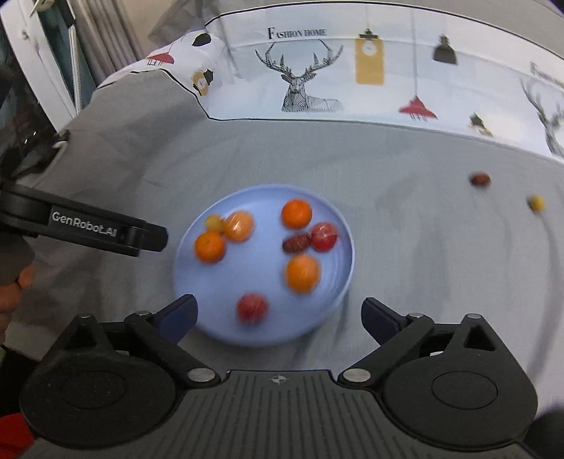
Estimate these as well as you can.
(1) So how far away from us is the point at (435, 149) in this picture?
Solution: 0.367 meters.
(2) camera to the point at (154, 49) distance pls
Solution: 0.753 meters.
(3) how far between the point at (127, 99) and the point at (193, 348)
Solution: 0.400 meters.
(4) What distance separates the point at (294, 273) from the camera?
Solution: 0.251 meters.
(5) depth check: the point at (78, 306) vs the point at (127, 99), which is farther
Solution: The point at (127, 99).
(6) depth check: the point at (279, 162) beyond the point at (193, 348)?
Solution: Yes.
